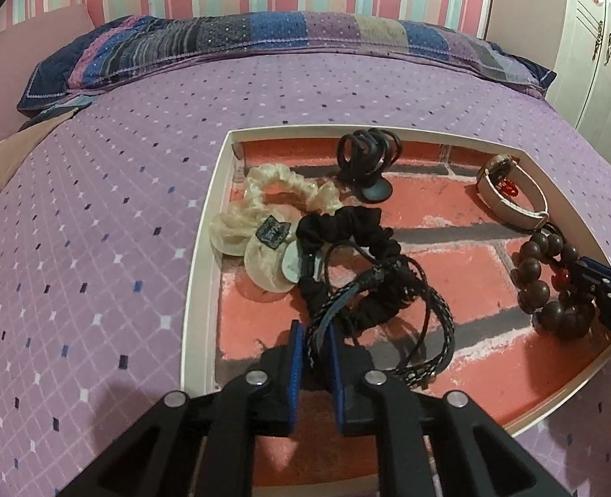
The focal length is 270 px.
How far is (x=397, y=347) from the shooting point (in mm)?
128

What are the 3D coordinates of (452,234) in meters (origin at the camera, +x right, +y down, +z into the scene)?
(0.110, -0.011, 0.180)

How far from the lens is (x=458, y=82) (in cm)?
54.2

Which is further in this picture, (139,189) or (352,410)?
(139,189)

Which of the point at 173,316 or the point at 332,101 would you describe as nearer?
the point at 173,316

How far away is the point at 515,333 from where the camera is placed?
12.7 cm

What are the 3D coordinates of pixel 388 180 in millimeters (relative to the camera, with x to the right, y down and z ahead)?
(71, -58, 217)

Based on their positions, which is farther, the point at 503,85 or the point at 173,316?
the point at 503,85

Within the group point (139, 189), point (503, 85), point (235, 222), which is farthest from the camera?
point (503, 85)

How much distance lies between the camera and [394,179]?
219mm

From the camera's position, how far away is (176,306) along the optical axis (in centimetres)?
14.3

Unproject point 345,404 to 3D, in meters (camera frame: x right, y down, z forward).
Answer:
(0.011, 0.044, 0.067)

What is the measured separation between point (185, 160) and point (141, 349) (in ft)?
0.646

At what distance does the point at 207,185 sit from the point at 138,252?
0.271 feet

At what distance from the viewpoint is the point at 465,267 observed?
0.527 feet

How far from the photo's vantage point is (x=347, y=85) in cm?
39.8

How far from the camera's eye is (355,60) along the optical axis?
57.9cm

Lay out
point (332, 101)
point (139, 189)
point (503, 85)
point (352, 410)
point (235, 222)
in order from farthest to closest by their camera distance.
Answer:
point (503, 85) > point (332, 101) > point (139, 189) > point (235, 222) > point (352, 410)

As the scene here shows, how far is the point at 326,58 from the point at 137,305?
0.698 metres

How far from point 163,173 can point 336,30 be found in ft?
2.383

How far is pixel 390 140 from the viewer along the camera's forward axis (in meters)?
0.191

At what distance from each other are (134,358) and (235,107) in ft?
1.100

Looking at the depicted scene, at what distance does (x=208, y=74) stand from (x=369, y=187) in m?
0.538
